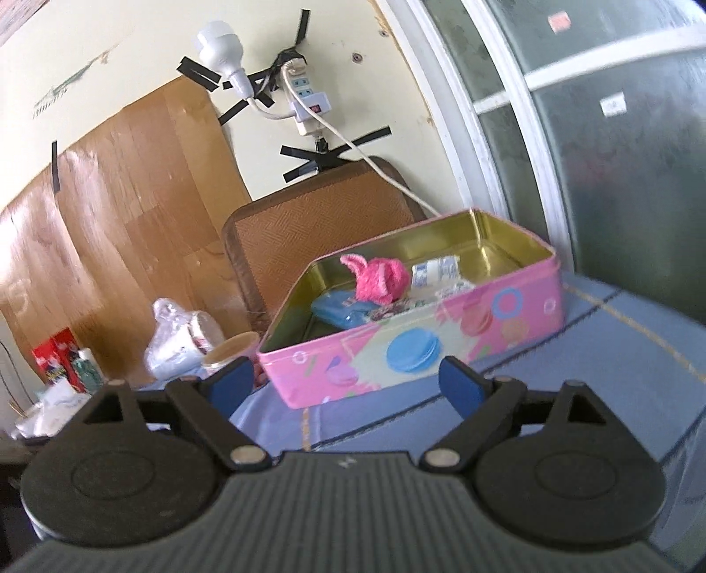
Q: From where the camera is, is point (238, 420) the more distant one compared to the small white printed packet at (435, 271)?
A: No.
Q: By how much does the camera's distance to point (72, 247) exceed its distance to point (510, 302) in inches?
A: Approximately 11.1 in.
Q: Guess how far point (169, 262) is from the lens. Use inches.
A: Approximately 23.0 in.
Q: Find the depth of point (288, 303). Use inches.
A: Approximately 16.4 in.
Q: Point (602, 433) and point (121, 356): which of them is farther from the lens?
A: Point (121, 356).
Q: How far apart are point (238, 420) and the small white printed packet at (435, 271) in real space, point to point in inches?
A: Approximately 12.5 in.
